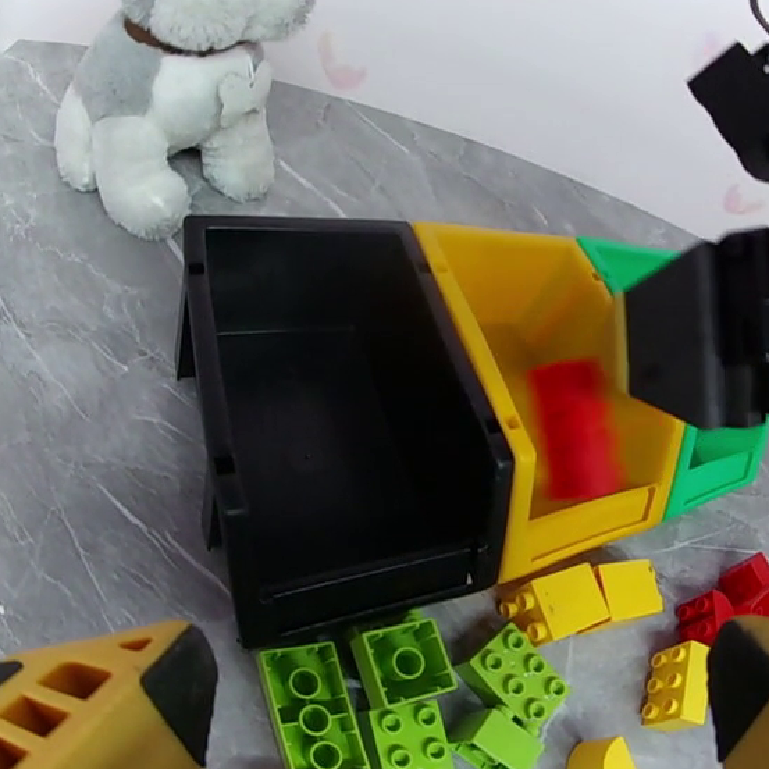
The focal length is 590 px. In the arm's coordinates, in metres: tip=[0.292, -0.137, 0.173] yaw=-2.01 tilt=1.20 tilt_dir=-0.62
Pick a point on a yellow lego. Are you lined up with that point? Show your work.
Yellow lego: at (676, 704)
Going straight down, the gripper lands at: (305, 709)
Error right in the picture ≈ 0.191 m
Error up in the picture ≈ 0.005 m
Picture right, in the arm's axes = (cos(yaw), sin(yaw)) = (cos(-2.01), sin(-2.01)) = (-0.425, -0.905)
Picture up, in the arm's axes = (-sin(yaw), cos(yaw)) = (0.905, -0.425)
Move = error right * picture right + error up * picture up = 0.191 * (-0.425, -0.905) + 0.005 * (0.905, -0.425) = (-0.077, -0.175) m
New position = tip + move = (0.292, -0.137) + (-0.077, -0.175) = (0.215, -0.312) m
Length of the move = sqrt((-0.077)^2 + (-0.175)^2) = 0.191 m
Lined up (within 0.02 m)? 0.191 >= 0.02, so no
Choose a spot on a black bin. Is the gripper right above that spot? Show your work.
Black bin: at (359, 459)
Going straight down, the gripper lands at: (305, 709)
Error right in the picture ≈ 0.019 m
Error up in the picture ≈ 0.132 m
Picture right, in the arm's axes = (cos(yaw), sin(yaw)) = (cos(-2.01), sin(-2.01)) = (-0.425, -0.905)
Picture up, in the arm's axes = (-sin(yaw), cos(yaw)) = (0.905, -0.425)
Move = error right * picture right + error up * picture up = 0.019 * (-0.425, -0.905) + 0.132 * (0.905, -0.425) = (0.111, -0.073) m
New position = tip + move = (0.292, -0.137) + (0.111, -0.073) = (0.403, -0.210) m
Length of the move = sqrt(0.111^2 + (-0.073)^2) = 0.133 m
Lined up (within 0.02 m)? 0.133 >= 0.02, so no
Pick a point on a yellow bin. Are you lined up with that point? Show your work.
Yellow bin: at (524, 295)
Going straight down, the gripper lands at: (305, 709)
Error right in the picture ≈ 0.106 m
Error up in the picture ≈ 0.259 m
Picture right, in the arm's axes = (cos(yaw), sin(yaw)) = (cos(-2.01), sin(-2.01)) = (-0.425, -0.905)
Picture up, in the arm's axes = (-sin(yaw), cos(yaw)) = (0.905, -0.425)
Move = error right * picture right + error up * picture up = 0.106 * (-0.425, -0.905) + 0.259 * (0.905, -0.425) = (0.189, -0.206) m
New position = tip + move = (0.292, -0.137) + (0.189, -0.206) = (0.481, -0.343) m
Length of the move = sqrt(0.189^2 + (-0.206)^2) = 0.280 m
Lined up (within 0.02 m)? 0.280 >= 0.02, so no
